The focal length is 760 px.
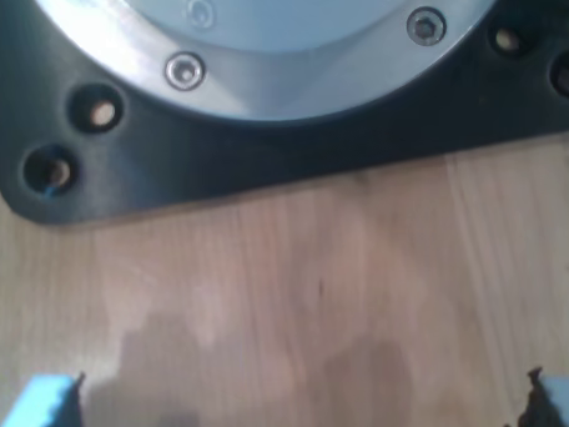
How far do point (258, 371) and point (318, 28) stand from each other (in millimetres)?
86

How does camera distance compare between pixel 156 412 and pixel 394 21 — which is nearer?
pixel 394 21

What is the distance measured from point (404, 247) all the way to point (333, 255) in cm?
1.7

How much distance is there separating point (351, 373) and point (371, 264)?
26 millimetres

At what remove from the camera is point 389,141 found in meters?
0.177

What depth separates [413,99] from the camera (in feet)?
0.535

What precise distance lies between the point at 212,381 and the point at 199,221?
37 millimetres

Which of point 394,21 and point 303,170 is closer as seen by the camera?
point 394,21

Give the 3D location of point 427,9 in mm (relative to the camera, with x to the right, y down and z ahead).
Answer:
(27, -38, 142)

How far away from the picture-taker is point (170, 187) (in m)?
0.178

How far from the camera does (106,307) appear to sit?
0.591ft

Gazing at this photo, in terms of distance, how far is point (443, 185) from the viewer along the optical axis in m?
0.180

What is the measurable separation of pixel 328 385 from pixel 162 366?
39 mm

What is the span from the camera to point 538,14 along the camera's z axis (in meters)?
0.158

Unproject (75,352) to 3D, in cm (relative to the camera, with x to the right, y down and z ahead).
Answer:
(-4.8, 3.2, 18.0)

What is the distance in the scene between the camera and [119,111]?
0.181 metres

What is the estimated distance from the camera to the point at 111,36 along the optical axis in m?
0.163

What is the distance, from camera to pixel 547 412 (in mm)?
114

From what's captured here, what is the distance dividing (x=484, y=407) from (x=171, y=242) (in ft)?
0.270

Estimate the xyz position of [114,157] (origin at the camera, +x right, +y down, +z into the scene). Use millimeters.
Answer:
(-39, -13, 178)
